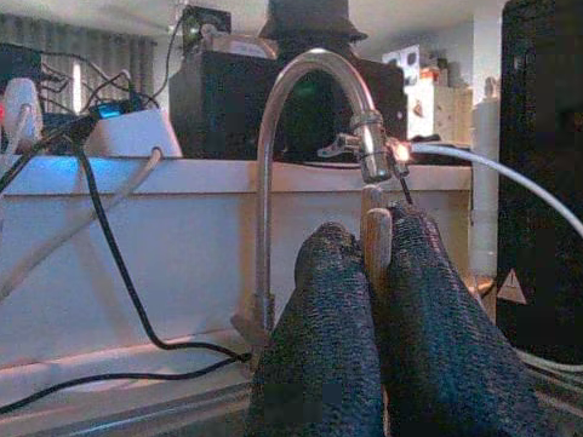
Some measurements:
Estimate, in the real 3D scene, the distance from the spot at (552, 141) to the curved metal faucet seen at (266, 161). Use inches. I get 12.2 in.
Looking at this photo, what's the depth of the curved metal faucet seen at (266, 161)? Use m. Depth: 0.502 m.
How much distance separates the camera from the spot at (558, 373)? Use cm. Close to 52.6 cm.
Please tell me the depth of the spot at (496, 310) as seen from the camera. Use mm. Its depth is about 601 mm.
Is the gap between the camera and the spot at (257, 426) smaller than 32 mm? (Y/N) N
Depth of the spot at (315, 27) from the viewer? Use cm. About 71.6 cm from the camera.
